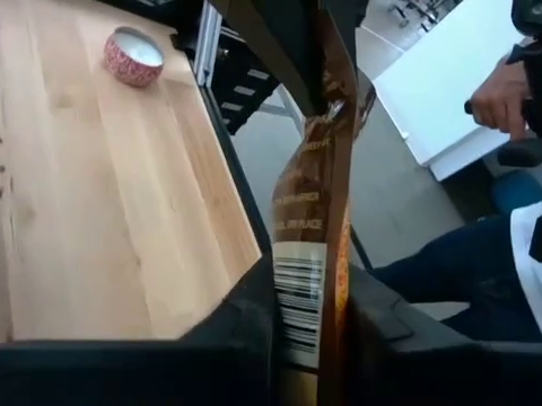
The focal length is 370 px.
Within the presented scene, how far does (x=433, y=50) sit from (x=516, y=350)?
360.5 centimetres

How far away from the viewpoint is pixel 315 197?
0.08 meters

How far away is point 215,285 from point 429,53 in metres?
3.40

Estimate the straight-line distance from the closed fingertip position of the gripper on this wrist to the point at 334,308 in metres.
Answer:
0.04

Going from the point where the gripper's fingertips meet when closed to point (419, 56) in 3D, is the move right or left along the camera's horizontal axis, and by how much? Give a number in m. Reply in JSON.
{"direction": "right", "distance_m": 1.279}

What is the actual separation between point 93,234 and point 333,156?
0.27 metres

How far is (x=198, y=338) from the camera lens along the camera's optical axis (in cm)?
5.9

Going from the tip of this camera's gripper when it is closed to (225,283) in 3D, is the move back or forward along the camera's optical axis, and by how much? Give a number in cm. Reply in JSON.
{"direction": "forward", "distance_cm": 23.7}

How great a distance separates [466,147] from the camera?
3044mm

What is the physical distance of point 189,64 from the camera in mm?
499

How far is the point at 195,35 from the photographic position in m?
0.50

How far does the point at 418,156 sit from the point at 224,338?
342.2 cm

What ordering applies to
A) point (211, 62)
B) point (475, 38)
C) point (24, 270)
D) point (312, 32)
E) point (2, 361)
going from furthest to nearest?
1. point (475, 38)
2. point (211, 62)
3. point (24, 270)
4. point (312, 32)
5. point (2, 361)

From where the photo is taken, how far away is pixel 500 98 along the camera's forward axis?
1.360 ft

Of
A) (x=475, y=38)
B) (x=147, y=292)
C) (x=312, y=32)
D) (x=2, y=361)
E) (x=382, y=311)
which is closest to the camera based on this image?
(x=2, y=361)

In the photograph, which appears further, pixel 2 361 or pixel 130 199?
pixel 130 199

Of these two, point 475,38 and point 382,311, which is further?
point 475,38

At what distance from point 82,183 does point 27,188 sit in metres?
0.04

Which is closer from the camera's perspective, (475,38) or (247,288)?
(247,288)

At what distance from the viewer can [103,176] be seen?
0.33 metres

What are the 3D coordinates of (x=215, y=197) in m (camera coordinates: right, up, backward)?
(-0.061, 0.005, -0.399)

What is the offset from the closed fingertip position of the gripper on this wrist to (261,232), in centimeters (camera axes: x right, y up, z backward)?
(-2.0, -1.4, -30.4)

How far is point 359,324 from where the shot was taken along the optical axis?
0.07m

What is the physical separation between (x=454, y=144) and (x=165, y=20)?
9.946 ft

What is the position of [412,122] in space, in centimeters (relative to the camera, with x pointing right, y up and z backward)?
(124.1, 70.7, -321.6)

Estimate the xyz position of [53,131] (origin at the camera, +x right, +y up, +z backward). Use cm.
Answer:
(-19.1, 6.3, -31.8)

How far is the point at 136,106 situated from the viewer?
397 mm
